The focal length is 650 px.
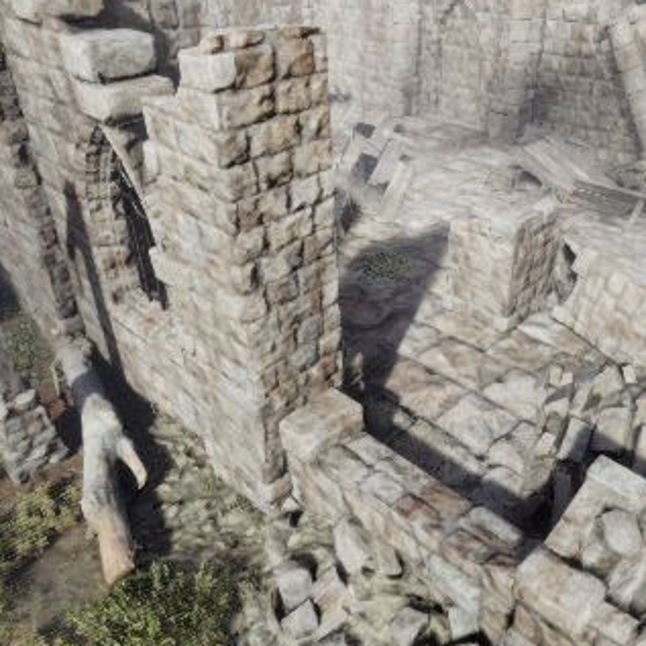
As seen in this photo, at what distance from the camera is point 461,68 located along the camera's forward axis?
20666 mm

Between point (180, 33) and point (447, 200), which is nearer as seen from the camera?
point (180, 33)

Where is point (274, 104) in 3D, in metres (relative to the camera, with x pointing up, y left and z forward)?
(2.03, 0.42, 6.04)

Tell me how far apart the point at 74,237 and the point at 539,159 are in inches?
443

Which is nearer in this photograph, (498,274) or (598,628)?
(598,628)

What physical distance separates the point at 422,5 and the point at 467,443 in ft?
54.9

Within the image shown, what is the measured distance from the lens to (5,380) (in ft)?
30.3

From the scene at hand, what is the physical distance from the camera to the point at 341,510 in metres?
7.73

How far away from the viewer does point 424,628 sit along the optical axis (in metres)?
6.61

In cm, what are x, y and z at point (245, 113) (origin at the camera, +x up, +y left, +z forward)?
(189, 66, 588)

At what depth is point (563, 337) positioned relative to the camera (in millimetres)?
10833

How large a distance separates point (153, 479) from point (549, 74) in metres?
15.7

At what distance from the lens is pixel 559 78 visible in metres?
18.0

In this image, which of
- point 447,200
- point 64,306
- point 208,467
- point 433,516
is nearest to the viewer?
point 433,516

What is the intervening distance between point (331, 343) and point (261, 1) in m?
19.3

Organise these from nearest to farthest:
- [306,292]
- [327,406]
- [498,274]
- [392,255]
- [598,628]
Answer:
[598,628] < [306,292] < [327,406] < [498,274] < [392,255]

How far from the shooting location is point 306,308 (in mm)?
7400

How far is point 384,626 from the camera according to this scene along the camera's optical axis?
263 inches

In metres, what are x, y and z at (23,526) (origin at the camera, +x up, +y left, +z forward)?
(-2.42, 3.53, 8.61)

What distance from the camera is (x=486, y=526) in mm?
6722

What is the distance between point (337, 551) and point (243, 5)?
814 inches

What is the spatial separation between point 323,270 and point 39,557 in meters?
4.94

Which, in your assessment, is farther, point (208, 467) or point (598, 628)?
point (208, 467)
